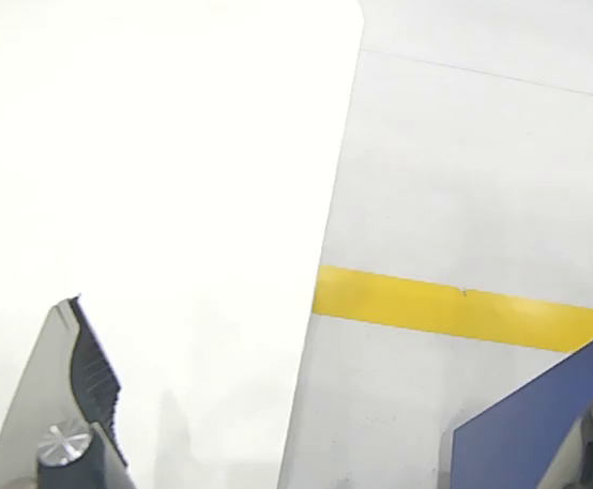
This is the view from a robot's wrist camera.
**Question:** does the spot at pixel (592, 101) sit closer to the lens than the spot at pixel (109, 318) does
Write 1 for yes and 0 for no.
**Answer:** 0

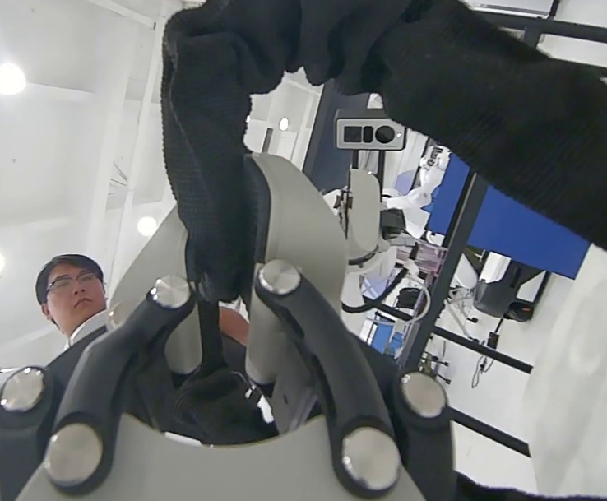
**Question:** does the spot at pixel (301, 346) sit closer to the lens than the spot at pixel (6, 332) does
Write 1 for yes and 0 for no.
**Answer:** 1

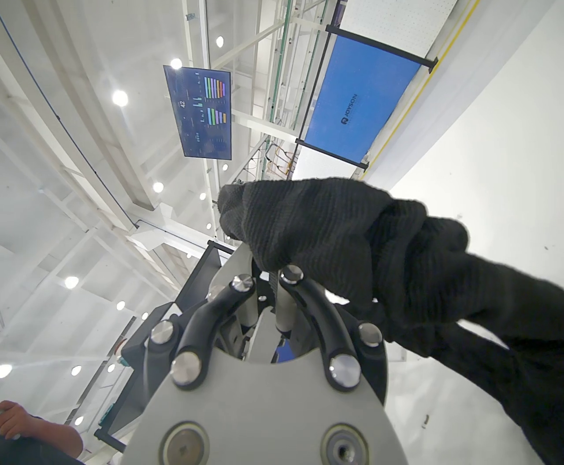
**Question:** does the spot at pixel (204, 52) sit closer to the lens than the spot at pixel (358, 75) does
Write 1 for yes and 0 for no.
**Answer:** 0

